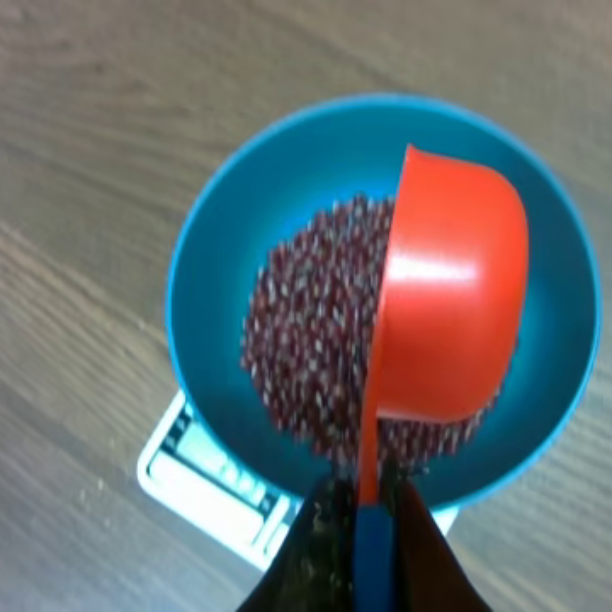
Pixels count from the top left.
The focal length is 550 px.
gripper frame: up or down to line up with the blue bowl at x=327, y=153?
up
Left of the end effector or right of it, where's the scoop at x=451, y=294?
right
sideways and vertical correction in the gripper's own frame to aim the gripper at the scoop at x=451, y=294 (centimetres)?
right 1.3 centimetres, up 2.9 centimetres
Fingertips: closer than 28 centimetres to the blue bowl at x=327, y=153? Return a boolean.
true
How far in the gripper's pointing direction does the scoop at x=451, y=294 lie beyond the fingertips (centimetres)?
2.4 centimetres
